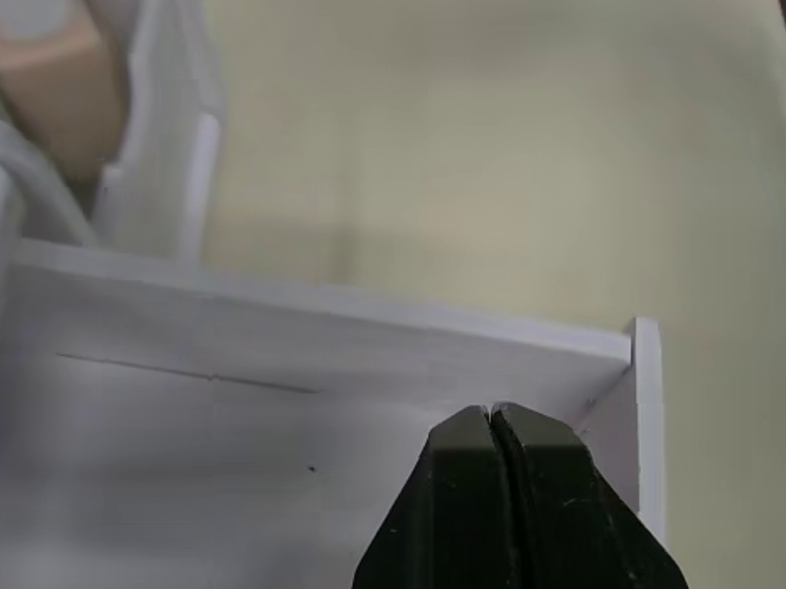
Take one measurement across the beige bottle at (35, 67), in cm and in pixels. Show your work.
Actual size ≈ 3.1 cm
Edge pixels: (0, 90), (98, 28)
Size in pixels = √((98 − 0)² + (90 − 28)²) = 116 px
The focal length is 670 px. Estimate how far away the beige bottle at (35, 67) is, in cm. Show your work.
Depth = focal length × actual size ÷ size in pixels = 670 × 3.1 ÷ 116 = 17.9 cm
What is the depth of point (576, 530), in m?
0.064
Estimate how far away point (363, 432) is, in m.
0.150
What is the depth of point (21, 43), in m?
0.167
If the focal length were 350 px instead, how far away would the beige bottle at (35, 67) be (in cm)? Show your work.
Depth = focal length × actual size ÷ size in pixels = 350 × 3.1 ÷ 116 = 9.4 cm
